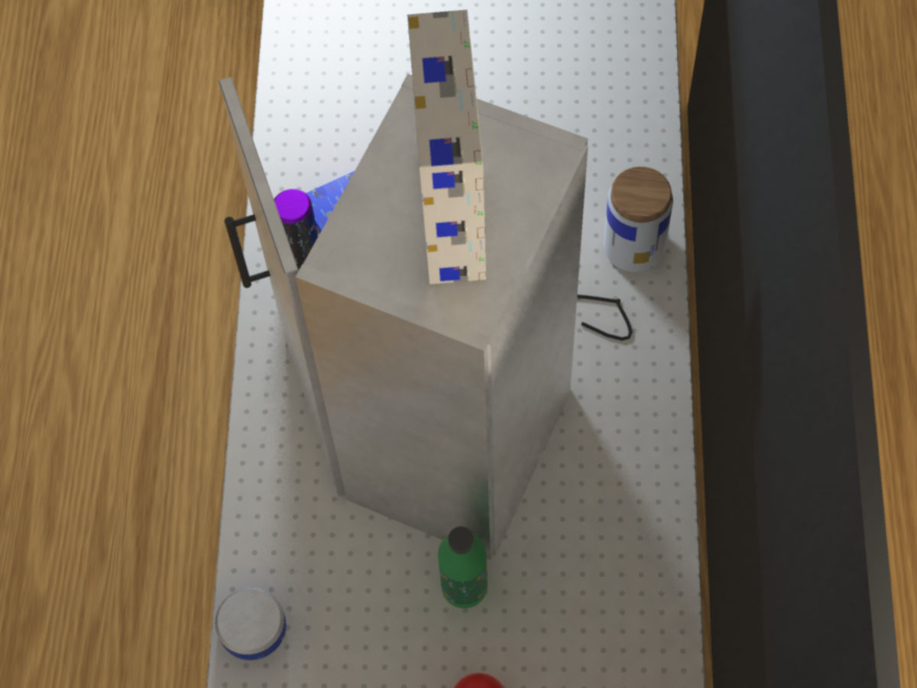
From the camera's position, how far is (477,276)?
170.5cm

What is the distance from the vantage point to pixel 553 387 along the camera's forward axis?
2.161 meters

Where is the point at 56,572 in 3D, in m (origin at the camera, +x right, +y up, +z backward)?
(-0.667, -0.379, -2.920)

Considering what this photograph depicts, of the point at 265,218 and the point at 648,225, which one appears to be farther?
the point at 648,225

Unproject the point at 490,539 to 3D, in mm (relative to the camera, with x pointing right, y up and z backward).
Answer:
(39, -239, -2153)

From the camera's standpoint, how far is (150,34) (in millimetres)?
3397

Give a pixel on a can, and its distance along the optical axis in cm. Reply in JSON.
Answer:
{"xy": [251, 624], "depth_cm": 215.5}

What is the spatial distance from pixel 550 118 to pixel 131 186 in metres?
1.041

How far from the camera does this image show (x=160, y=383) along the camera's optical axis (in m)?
3.068

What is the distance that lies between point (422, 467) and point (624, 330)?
448 mm

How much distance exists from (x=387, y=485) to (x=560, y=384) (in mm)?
254

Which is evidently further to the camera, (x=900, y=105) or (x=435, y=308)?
(x=900, y=105)

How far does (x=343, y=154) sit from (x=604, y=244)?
0.398 metres

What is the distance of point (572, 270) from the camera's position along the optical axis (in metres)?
1.972

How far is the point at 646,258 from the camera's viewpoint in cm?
236.0

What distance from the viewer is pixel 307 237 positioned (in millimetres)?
2338

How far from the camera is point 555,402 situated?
222.5cm

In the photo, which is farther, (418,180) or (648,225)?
(648,225)
